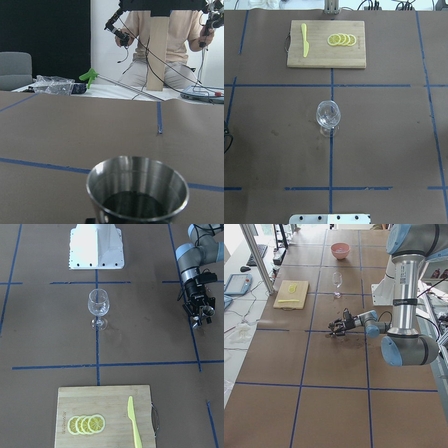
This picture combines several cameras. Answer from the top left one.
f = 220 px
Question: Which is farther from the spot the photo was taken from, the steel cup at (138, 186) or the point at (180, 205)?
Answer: steel cup at (138, 186)

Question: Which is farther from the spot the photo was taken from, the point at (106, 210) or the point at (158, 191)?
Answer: point at (158, 191)

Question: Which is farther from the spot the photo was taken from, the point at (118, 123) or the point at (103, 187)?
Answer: point at (118, 123)

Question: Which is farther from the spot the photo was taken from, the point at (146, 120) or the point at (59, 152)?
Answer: point at (146, 120)

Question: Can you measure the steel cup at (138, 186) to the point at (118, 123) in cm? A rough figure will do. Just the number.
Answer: 36

